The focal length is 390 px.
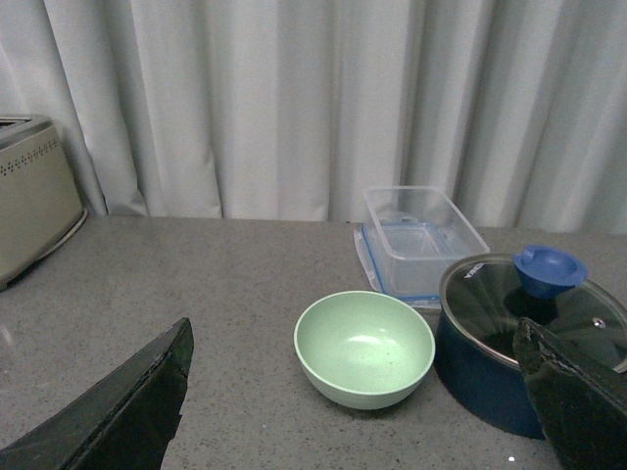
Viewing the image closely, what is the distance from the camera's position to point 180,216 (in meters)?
0.712

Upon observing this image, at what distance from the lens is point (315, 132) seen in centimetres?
62.7

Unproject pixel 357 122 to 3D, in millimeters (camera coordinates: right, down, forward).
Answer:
(68, -185, 617)

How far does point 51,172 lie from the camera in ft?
1.994

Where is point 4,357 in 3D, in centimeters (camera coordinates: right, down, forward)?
(-34.9, 13.4, 43.6)

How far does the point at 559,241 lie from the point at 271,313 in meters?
0.518

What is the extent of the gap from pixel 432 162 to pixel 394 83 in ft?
0.491

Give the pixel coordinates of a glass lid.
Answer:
(487, 305)

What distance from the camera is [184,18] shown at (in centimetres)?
54.1

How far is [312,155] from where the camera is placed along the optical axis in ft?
2.116

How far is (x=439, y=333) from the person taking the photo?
40.3cm

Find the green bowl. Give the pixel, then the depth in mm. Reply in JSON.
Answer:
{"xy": [364, 349], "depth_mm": 440}

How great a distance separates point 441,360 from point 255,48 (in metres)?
0.481

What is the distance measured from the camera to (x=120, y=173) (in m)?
0.662

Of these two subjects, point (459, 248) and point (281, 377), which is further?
point (459, 248)

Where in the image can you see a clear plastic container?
[418,237]

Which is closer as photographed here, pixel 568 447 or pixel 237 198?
pixel 568 447

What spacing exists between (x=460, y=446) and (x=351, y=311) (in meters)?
0.170

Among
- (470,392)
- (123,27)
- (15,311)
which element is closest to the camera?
(470,392)

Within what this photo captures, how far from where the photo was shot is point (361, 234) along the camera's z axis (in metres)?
0.651
